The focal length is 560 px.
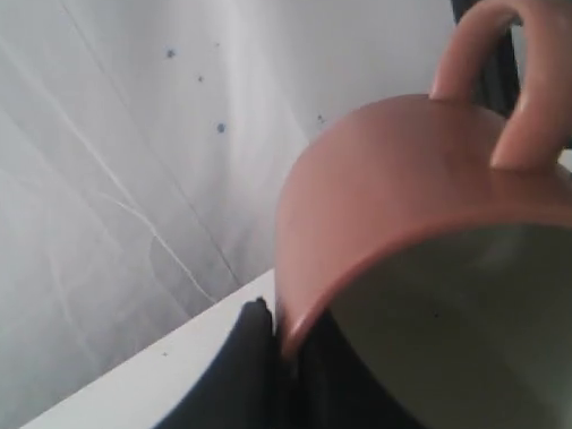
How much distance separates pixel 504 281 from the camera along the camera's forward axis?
5.95 inches

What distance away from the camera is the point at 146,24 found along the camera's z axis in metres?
0.570

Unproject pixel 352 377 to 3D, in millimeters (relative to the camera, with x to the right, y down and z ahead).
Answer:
(10, 25, 86)

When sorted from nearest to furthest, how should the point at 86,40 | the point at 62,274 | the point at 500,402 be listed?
the point at 500,402 → the point at 86,40 → the point at 62,274

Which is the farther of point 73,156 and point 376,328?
point 73,156

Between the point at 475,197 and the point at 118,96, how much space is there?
0.559 m

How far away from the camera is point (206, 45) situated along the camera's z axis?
60.9 cm

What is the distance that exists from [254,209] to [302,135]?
120 mm

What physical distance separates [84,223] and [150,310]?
0.524 feet

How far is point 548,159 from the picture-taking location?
0.319 feet

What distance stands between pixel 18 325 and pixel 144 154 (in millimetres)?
253

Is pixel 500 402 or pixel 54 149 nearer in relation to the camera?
pixel 500 402

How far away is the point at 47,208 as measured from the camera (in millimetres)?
613

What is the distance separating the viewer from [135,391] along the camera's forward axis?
2.071ft

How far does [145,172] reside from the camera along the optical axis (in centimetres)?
64.8

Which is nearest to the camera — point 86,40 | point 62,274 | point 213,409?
point 213,409

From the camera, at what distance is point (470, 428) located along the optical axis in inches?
5.65

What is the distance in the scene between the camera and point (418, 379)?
0.495ft

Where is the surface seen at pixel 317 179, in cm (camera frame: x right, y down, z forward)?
(0.7, -0.8, 12.4)

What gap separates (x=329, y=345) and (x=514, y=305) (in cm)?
7.6

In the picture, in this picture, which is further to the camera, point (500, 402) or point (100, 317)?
point (100, 317)

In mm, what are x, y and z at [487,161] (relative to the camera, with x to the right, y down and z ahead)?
(37, -10, 102)

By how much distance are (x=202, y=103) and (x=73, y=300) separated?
285 mm
